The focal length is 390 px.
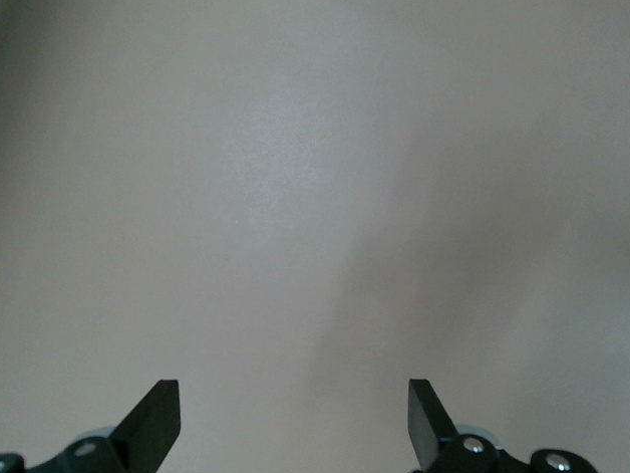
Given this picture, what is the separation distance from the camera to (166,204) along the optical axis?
1.506 feet

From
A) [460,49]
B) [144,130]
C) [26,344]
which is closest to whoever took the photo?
[460,49]

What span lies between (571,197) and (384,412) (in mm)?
329

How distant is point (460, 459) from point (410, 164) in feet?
1.231

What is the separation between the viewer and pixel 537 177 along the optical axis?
0.431 m

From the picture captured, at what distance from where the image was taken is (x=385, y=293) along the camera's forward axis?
17.81 inches

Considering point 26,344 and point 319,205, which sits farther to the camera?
point 26,344

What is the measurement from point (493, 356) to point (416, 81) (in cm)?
32.7

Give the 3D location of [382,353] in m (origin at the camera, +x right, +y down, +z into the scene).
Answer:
(0.080, 0.139, 0.458)

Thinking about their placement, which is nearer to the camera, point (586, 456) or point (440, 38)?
point (440, 38)

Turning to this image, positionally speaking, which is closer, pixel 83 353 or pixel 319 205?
pixel 319 205

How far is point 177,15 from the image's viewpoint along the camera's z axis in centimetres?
44.0

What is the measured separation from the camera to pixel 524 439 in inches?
17.97

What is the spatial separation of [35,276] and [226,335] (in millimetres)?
246

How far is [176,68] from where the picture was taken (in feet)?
1.460

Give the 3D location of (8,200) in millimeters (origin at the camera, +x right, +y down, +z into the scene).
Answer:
(-370, -44, 469)

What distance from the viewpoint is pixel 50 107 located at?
45.7 centimetres

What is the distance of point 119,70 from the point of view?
44.9cm

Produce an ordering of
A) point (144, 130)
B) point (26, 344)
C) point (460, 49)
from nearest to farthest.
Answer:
point (460, 49) → point (144, 130) → point (26, 344)

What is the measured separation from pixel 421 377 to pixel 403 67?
1.169 feet

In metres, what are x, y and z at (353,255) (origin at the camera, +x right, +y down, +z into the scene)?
(0.045, 0.022, 0.451)

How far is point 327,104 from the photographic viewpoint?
43.9 centimetres

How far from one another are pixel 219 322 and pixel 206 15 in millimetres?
354
